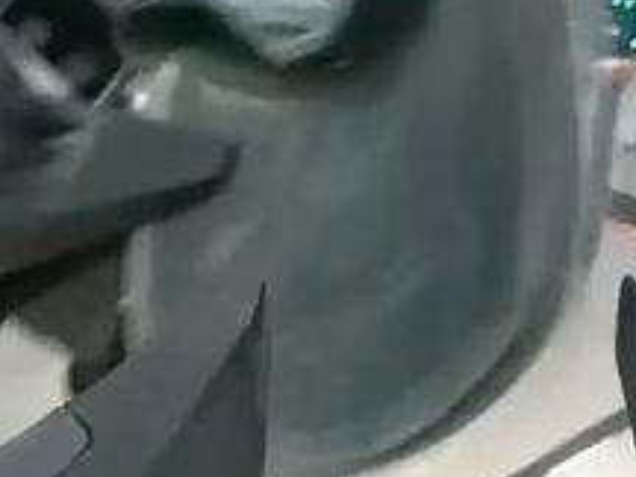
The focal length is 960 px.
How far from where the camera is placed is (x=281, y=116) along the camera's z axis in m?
0.20

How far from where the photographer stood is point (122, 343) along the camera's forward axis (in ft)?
0.79

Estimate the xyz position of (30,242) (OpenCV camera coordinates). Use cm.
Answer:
(-6.3, 0.1, 21.7)

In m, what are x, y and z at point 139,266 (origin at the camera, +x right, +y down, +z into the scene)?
(-0.040, 0.006, 0.222)

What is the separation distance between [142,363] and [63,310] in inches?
6.50

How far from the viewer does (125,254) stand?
0.731 feet

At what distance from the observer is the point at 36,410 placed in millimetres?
2818

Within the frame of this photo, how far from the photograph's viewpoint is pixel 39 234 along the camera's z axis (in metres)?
0.21

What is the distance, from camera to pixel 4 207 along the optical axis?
218mm

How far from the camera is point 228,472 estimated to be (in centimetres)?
8.4

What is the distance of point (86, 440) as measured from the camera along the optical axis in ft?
0.23

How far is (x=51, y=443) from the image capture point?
71 mm

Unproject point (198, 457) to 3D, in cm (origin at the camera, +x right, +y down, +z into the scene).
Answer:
(-0.9, 1.7, 7.6)
